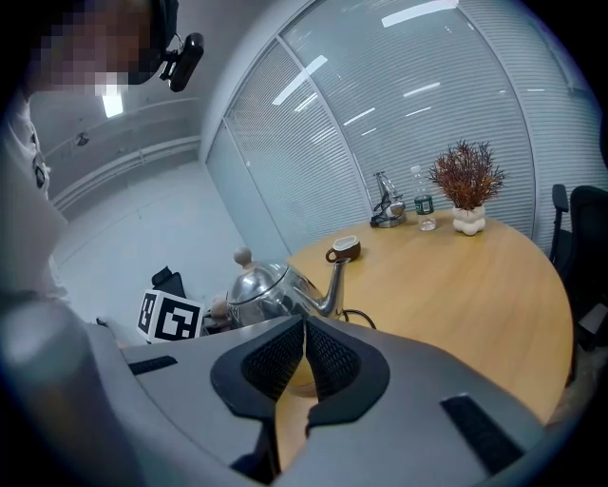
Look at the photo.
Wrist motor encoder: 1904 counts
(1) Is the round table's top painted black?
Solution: No, it's light wood.
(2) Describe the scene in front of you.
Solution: I'm facing a wooden table with a cup, a plastic bottle and a white vase of reddish-brown dried plants on it, and a shiny metal kettle is just beyond my gripper. Behind the table are glass panels with blinds, and a dark chair stands to the right. A person whose face is blurred is at the upper left, and a block with black-and-white markers is at the lower left.
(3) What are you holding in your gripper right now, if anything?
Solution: Nothing that I can see.
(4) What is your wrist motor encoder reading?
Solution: 1904 counts
(5) Is the kettle at <262, 284> more than 11 centimetres from where the picture was taken? (yes/no)
Solution: yes
